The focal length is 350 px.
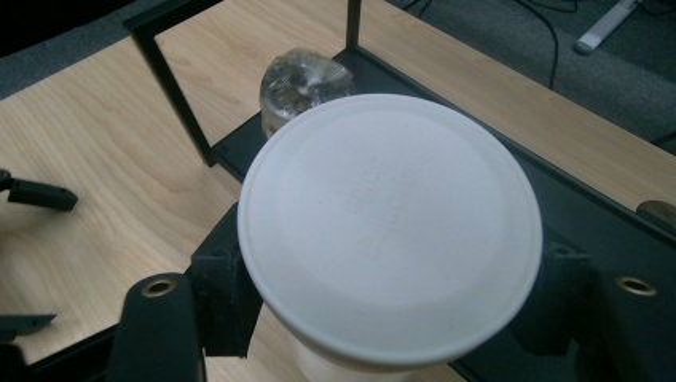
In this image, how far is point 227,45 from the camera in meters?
0.398

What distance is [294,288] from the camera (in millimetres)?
62

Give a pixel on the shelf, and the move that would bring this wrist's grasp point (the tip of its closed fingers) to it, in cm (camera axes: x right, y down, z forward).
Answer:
[606,231], offset (21.3, 2.7, 17.2)

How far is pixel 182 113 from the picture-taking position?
0.831ft

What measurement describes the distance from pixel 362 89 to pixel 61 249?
0.300 meters

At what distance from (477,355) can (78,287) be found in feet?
0.965

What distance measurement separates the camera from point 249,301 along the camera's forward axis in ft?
0.249

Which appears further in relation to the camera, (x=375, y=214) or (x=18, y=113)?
(x=18, y=113)

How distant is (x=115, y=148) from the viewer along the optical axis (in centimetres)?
32.2

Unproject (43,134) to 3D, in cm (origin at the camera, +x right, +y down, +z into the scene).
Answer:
(-28.0, -5.4, 32.8)

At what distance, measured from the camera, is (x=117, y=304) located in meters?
0.253

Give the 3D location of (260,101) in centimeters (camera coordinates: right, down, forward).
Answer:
(-4.3, -5.0, 19.4)

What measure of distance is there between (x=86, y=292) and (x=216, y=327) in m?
0.251

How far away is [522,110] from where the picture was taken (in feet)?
1.208

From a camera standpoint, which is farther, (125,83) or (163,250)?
(125,83)

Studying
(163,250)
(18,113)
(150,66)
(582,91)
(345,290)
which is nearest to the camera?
(345,290)

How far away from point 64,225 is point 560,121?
1.566 ft

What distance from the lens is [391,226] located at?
67 millimetres
